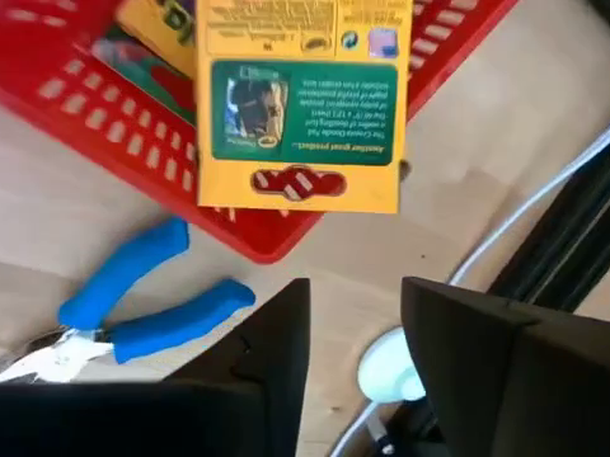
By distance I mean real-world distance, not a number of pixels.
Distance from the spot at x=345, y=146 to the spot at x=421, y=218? 12.9 cm
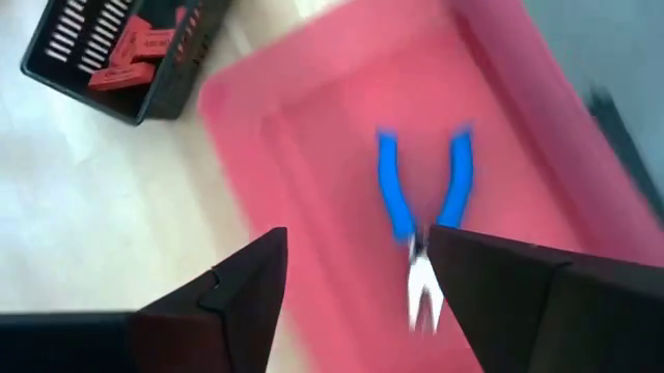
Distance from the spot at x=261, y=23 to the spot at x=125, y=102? 12.5 cm
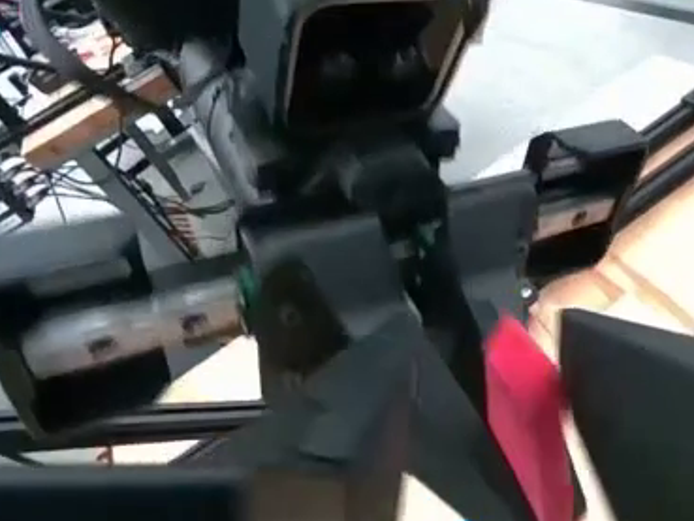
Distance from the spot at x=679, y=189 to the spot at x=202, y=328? 51.0 cm
